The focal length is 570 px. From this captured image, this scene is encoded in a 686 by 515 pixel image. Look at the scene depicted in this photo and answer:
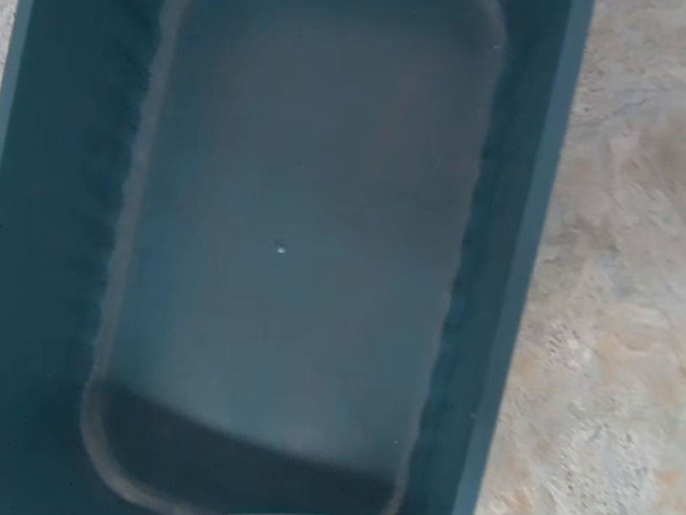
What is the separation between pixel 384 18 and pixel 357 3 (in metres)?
0.012

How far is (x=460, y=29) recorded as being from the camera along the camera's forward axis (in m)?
0.226

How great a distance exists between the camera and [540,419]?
210 mm

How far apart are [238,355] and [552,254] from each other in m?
0.123

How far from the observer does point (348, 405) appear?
213 millimetres

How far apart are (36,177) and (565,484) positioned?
21.0 cm

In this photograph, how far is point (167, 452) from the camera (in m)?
0.219

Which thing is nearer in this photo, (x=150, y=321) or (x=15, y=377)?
(x=15, y=377)

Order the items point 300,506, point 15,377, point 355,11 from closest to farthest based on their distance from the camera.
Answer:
point 15,377 < point 300,506 < point 355,11

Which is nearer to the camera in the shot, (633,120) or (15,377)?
(15,377)

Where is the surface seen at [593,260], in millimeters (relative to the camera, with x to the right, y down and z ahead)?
(89, 2, 215)

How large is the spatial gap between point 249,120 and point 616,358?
0.160 meters

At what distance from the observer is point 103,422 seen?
0.223m

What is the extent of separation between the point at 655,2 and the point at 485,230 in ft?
0.323

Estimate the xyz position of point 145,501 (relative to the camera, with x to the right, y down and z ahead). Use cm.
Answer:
(-8.1, 9.2, 21.6)

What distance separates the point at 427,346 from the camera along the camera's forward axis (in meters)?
0.213

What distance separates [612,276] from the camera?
0.213 m

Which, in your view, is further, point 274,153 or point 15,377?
point 274,153

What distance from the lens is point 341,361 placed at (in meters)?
0.215

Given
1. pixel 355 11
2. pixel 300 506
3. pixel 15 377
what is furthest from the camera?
pixel 355 11

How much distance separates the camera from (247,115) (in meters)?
0.232

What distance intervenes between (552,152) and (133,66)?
0.160m

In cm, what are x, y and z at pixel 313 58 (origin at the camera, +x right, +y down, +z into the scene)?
(-1.3, -7.0, 23.1)
